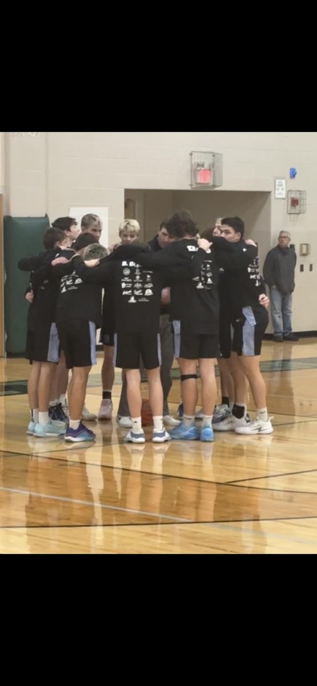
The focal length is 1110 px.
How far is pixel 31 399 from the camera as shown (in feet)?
29.1

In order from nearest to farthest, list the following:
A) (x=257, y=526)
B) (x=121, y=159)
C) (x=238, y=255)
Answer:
(x=257, y=526)
(x=238, y=255)
(x=121, y=159)

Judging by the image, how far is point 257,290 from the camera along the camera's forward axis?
339 inches

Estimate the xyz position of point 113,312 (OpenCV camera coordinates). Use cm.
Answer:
(-37, -25, 895)

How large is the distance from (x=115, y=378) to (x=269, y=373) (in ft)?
6.10

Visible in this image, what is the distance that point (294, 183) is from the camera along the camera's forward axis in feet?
59.4

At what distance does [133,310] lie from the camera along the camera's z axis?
26.7ft

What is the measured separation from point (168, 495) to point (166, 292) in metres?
2.49

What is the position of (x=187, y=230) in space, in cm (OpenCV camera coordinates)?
(22, -85, 838)

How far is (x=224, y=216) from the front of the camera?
18.3 metres

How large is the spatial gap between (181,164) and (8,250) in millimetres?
3277

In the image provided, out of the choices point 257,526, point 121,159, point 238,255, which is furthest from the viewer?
point 121,159

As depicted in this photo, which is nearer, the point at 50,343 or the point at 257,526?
the point at 257,526

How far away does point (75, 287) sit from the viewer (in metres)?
8.23

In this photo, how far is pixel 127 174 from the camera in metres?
16.1

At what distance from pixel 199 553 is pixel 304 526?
864 millimetres

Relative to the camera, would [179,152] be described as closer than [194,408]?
No

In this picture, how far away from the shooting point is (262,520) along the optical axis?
602 centimetres

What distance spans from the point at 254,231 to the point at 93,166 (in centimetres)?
354

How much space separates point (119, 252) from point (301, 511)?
2.70 meters

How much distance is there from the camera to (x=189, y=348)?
330 inches

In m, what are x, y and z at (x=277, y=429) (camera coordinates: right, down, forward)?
(0.98, 0.71, 9.13)

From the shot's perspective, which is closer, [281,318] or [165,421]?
[165,421]
